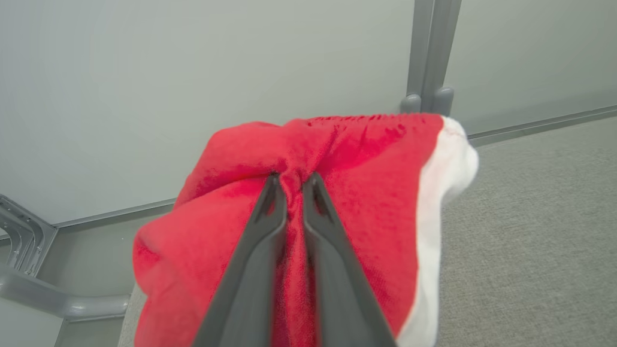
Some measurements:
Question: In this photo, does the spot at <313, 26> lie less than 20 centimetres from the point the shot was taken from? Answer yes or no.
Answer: No

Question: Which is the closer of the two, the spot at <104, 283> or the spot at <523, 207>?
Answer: Going with the spot at <523, 207>.

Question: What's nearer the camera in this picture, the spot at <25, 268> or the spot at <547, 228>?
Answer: That would be the spot at <547, 228>.

